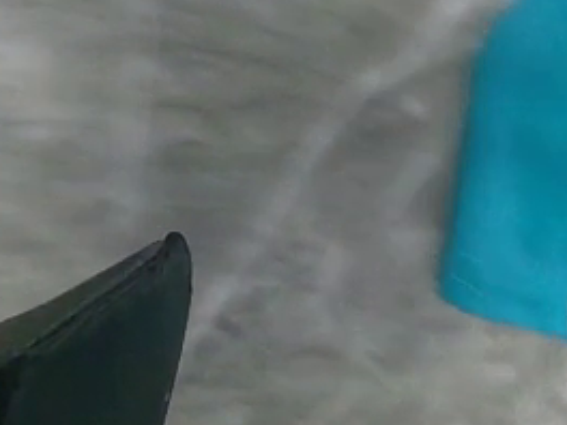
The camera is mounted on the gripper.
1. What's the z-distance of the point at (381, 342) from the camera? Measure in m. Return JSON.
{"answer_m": 0.252}
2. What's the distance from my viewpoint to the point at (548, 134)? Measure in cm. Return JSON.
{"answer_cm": 22.0}
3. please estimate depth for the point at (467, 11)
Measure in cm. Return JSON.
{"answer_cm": 22.0}
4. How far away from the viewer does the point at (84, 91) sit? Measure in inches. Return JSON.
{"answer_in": 8.1}
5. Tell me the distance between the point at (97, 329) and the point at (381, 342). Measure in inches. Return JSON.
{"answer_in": 6.0}
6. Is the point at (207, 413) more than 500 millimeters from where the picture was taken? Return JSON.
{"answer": false}
